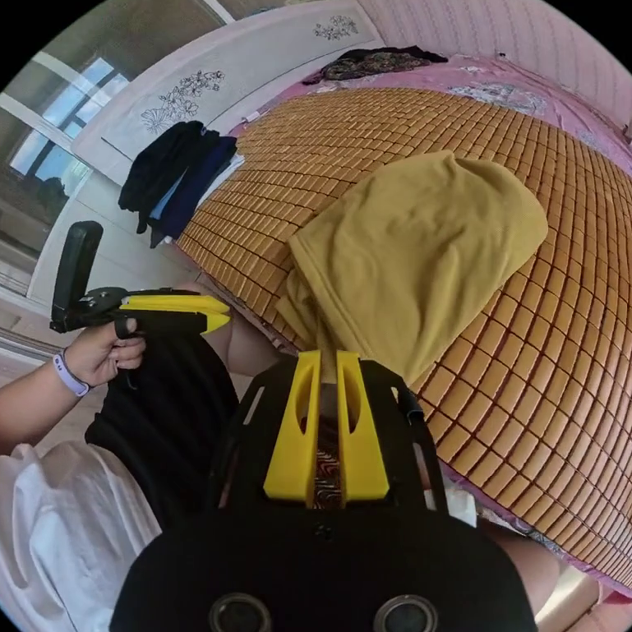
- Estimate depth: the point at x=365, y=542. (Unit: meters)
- 0.035 m
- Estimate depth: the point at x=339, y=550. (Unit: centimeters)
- 3.3 cm
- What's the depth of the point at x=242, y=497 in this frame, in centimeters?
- 4.9 cm
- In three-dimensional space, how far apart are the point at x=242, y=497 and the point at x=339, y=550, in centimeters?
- 3.0 cm
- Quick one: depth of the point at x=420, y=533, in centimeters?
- 3.4 cm
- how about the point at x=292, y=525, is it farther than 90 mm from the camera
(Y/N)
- N
